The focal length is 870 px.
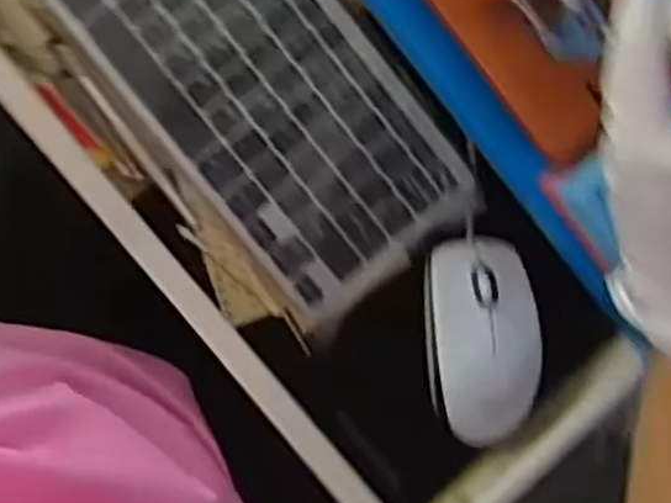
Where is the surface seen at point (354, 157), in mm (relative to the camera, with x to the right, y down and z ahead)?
(10, -51, 461)

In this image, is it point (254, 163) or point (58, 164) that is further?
point (254, 163)

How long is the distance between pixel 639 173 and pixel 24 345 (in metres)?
0.296

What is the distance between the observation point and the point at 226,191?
1.490ft

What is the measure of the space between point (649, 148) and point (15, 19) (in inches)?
11.99

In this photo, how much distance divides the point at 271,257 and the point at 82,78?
13.6cm

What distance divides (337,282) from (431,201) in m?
0.066

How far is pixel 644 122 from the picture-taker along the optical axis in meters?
0.310

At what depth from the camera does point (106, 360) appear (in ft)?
1.489

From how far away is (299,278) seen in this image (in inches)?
18.39

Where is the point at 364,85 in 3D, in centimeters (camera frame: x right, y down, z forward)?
(1.5, -8.8, 45.2)

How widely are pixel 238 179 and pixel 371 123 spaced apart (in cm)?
7.6

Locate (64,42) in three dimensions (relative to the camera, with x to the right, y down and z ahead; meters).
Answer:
(-0.139, -0.107, 0.429)

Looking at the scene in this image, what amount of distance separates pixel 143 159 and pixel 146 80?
41mm

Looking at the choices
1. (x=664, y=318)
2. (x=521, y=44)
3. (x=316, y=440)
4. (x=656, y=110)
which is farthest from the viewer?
(x=316, y=440)

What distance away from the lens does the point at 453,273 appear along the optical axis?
0.467 meters

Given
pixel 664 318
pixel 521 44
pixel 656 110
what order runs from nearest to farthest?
pixel 656 110, pixel 664 318, pixel 521 44

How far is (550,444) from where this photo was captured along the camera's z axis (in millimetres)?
470

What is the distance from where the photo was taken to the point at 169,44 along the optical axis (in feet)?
1.428

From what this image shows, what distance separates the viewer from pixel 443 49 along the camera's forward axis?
42.3 cm

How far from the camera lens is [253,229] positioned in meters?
0.460
